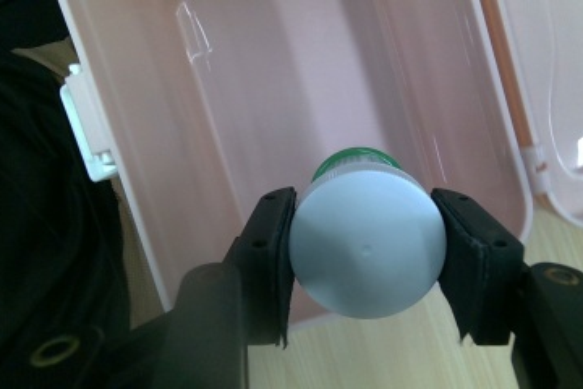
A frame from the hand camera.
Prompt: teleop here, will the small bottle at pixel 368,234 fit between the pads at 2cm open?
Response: no

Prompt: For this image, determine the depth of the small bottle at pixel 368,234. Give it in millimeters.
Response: 85mm

